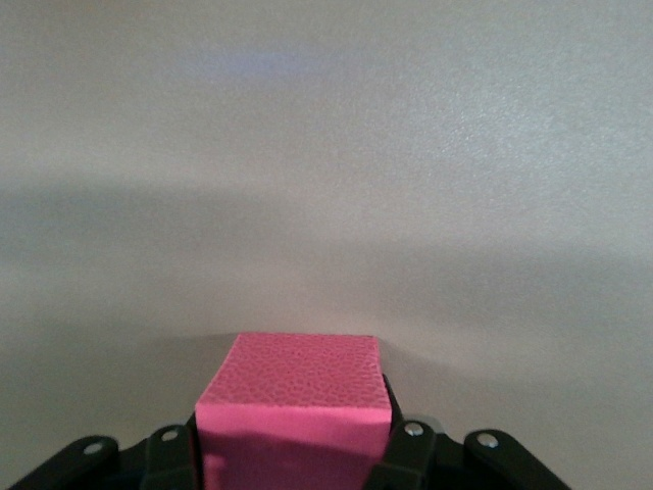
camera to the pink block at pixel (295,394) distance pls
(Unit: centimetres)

11.8 cm

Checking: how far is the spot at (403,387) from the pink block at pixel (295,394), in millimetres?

75 mm

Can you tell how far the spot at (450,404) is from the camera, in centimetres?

17.7 cm

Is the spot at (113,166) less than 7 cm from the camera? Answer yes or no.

no

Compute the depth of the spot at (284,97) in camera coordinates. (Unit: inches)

6.1 in

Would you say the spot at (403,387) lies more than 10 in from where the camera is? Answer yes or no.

no

